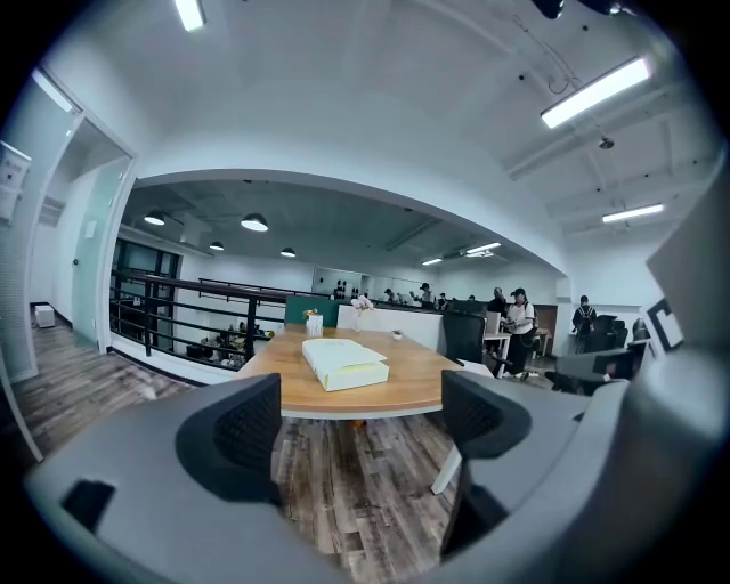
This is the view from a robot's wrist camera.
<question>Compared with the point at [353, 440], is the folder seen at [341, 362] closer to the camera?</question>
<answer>Yes.</answer>
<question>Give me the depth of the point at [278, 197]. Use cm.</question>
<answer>383.4 cm.</answer>
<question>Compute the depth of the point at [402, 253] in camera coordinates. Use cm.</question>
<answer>625.5 cm.</answer>
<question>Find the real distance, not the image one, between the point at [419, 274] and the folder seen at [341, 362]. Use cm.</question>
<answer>642.1 cm.</answer>
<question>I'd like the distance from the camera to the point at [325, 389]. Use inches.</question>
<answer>18.8 in.</answer>
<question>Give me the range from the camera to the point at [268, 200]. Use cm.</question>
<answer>390.9 cm.</answer>
